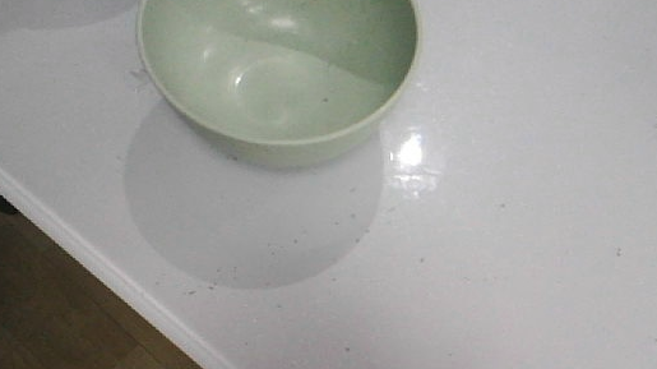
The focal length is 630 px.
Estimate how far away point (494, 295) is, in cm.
32.3
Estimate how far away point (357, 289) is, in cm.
31.9
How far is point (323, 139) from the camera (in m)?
0.277
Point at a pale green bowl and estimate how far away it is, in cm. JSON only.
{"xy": [288, 70], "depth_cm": 35.6}
